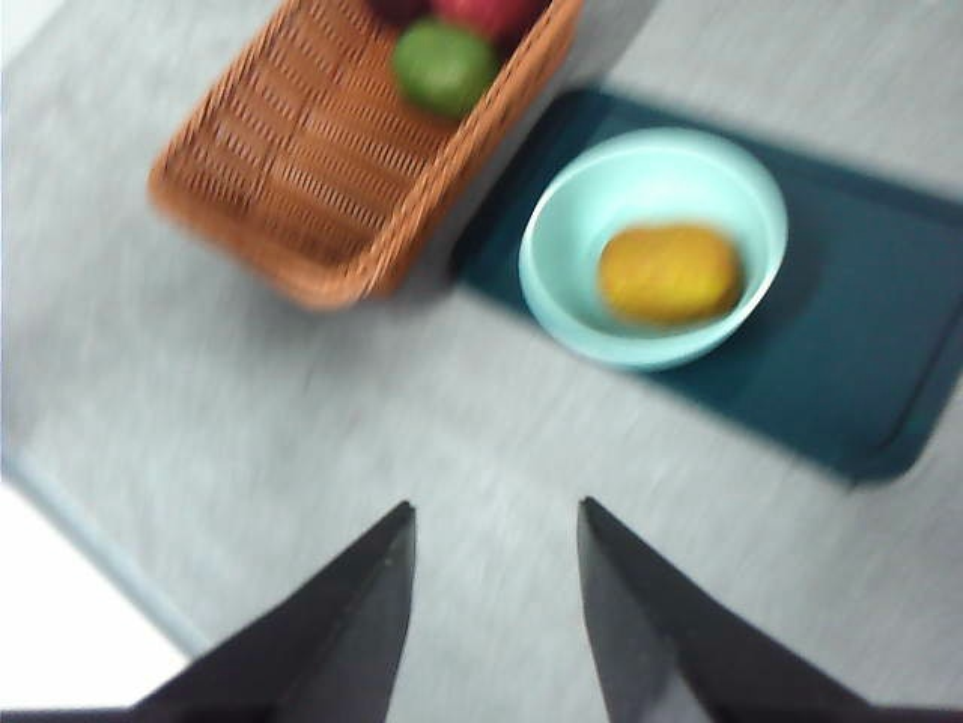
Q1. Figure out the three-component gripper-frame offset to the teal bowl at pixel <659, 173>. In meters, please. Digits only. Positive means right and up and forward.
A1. [0.087, 0.034, 0.266]

